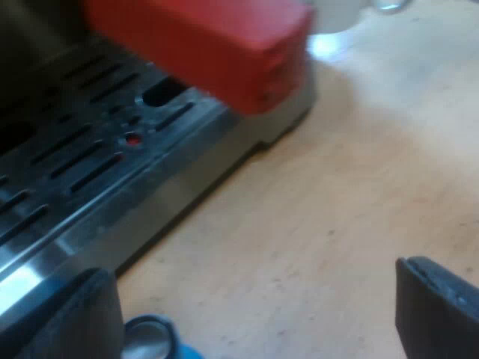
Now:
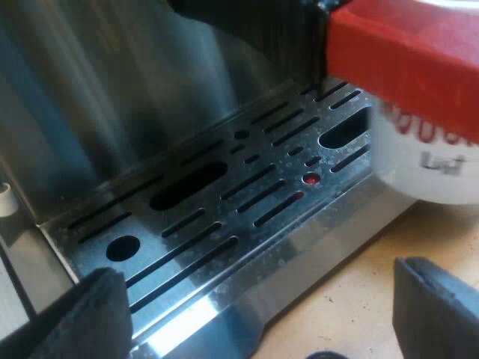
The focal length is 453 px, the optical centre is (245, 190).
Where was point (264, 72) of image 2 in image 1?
[75, 21]
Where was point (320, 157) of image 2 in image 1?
[142, 116]
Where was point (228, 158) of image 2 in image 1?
[36, 117]
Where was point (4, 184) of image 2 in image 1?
out of view
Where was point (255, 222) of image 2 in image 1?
[70, 188]
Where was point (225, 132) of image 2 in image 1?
[32, 89]
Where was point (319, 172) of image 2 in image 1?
[141, 132]
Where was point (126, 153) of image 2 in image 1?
out of view
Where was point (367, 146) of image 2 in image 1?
[191, 104]
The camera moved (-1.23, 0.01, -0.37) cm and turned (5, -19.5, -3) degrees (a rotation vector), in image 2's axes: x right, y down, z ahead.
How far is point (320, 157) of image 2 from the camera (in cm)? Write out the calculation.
Same point in image 1: (142, 116)
Lens distortion: small
Corrected for the turn = (142, 116) rotated by (-5, 19.5, 3) degrees = (301, 156)
Shift in x = 301 - 320 = -19 px
Pixels from centre = 301 - 245 = 56 px
Depth = (focal length × move right - pixels from centre × move ahead) / shift = (453 × (-1.23) - 56 × (-0.37)) / (-19) = (-557.19 - (-20.72)) / (-19) = -536.47 / (-19) = 28.2 cm
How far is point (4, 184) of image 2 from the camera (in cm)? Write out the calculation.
Same point in image 1: out of view, so can't triangulate
Estimated depth ≈ 24.8 cm
